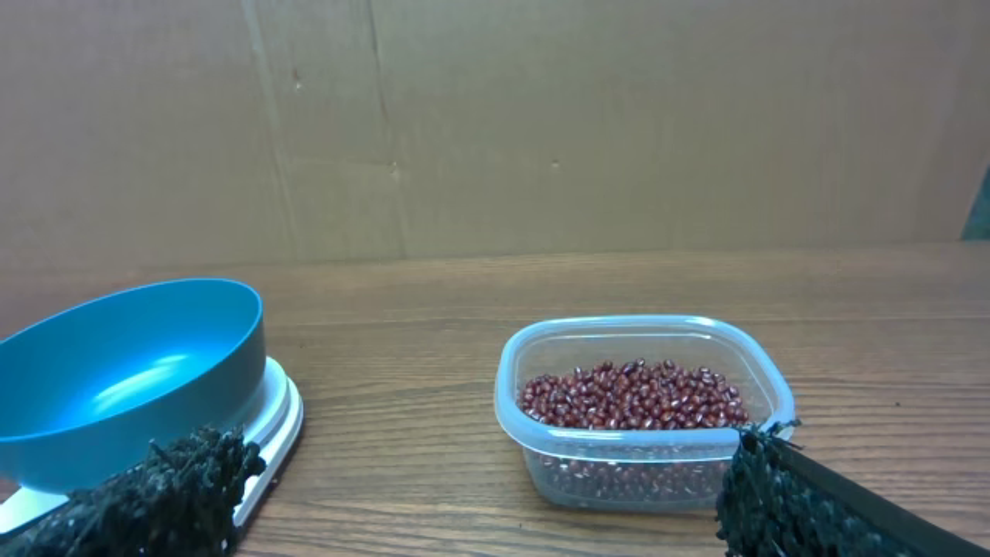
1. How far to the side of the end effector does the bowl located at column 133, row 372 lie?
0.269m left.
2. How far forward along the tool axis does the bowl located at column 133, row 372 sit relative to the gripper's fingertips?
0.235m.
